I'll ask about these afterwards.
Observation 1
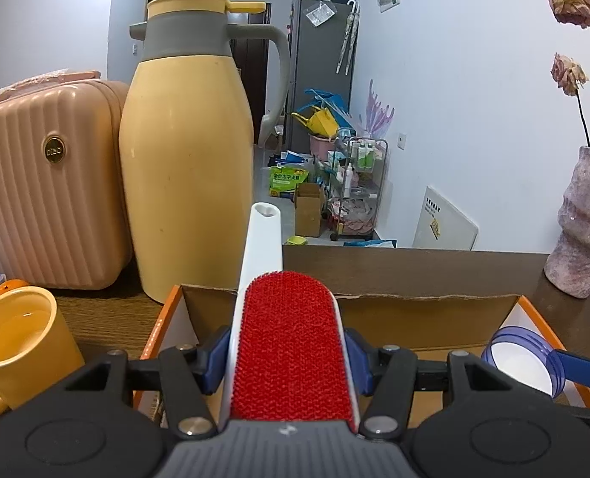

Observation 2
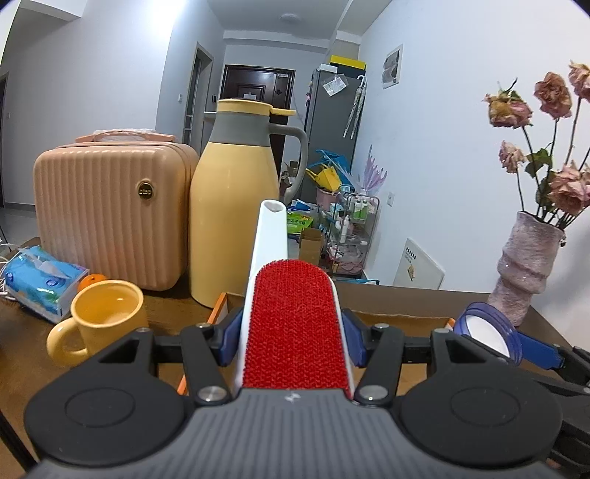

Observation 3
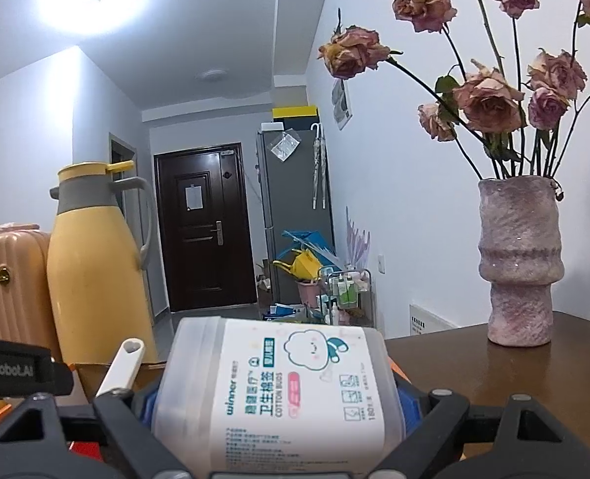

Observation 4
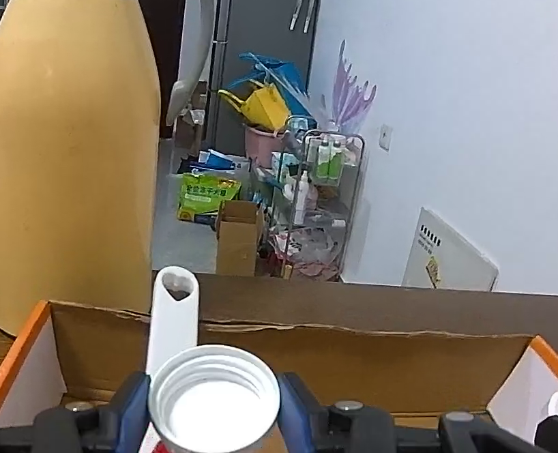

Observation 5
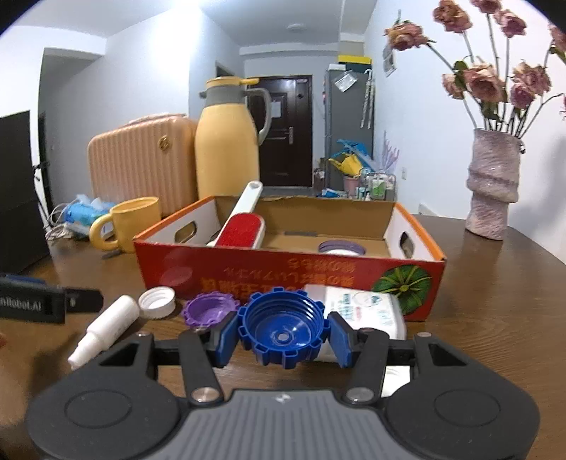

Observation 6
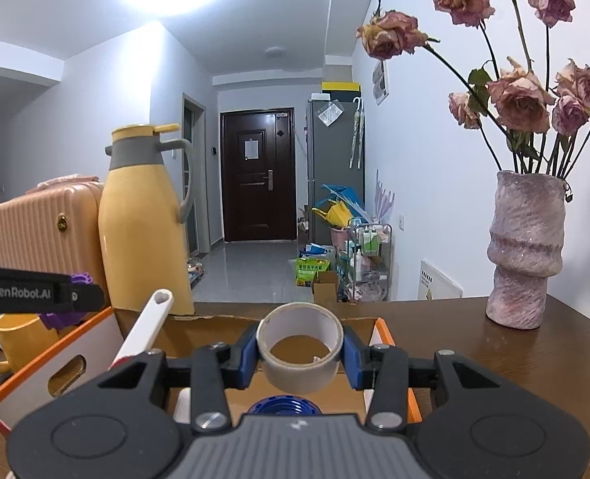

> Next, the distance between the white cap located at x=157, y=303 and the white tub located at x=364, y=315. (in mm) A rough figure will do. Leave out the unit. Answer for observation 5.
206
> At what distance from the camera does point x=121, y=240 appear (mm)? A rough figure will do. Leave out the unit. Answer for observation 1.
307
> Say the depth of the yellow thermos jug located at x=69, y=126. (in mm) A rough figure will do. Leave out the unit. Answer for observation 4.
304
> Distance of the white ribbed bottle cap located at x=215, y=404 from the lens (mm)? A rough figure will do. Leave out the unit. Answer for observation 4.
144
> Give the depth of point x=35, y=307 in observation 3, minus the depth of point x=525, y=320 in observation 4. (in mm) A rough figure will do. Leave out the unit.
-111
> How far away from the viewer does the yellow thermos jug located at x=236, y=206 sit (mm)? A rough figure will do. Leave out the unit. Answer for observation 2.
367
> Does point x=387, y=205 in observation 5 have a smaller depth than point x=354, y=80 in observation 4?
yes
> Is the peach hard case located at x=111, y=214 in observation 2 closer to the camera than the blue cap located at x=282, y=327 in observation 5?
no
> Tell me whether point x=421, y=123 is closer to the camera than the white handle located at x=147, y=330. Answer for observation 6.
no
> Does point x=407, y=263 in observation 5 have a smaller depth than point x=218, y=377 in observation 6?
no
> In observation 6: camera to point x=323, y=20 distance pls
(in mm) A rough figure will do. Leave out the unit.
2561
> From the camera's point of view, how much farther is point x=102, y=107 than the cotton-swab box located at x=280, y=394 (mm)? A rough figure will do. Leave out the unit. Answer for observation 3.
2957
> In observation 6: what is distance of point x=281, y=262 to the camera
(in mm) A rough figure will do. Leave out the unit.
3697
